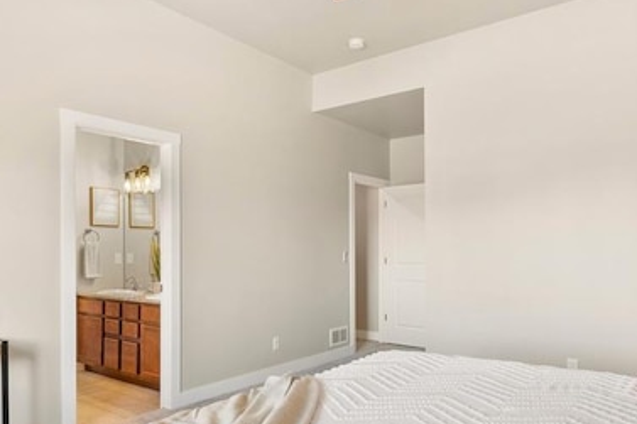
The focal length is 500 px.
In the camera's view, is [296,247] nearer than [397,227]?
Yes

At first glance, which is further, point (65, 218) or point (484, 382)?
point (65, 218)

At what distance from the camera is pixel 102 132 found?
332 centimetres

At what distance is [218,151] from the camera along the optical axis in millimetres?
4050

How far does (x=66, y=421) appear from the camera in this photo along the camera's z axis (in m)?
2.99

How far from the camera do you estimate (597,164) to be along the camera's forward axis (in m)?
3.47

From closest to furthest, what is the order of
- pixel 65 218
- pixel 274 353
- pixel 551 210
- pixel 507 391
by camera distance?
pixel 507 391 < pixel 65 218 < pixel 551 210 < pixel 274 353

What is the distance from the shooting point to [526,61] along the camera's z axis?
378 cm

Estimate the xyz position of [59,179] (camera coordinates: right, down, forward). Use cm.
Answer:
(-155, -18, 306)

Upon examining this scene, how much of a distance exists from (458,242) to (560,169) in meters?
0.91

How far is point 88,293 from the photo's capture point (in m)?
4.86

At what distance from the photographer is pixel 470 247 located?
13.0 feet

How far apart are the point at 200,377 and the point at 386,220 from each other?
3109 mm

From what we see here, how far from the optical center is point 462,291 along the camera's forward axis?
13.0ft

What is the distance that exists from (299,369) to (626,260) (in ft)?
9.24

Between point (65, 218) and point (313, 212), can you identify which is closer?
point (65, 218)

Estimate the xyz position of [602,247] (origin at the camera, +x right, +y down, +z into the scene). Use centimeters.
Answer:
(193, 25, 339)

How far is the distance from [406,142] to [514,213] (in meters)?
2.51

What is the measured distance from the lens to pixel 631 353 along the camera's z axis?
3226 millimetres

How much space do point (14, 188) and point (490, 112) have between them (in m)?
3.28

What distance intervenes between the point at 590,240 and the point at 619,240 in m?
0.17

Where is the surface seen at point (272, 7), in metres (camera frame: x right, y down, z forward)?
(-0.32, -1.43, 3.64)

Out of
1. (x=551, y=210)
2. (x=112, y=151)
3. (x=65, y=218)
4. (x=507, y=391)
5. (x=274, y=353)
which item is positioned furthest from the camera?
(x=112, y=151)
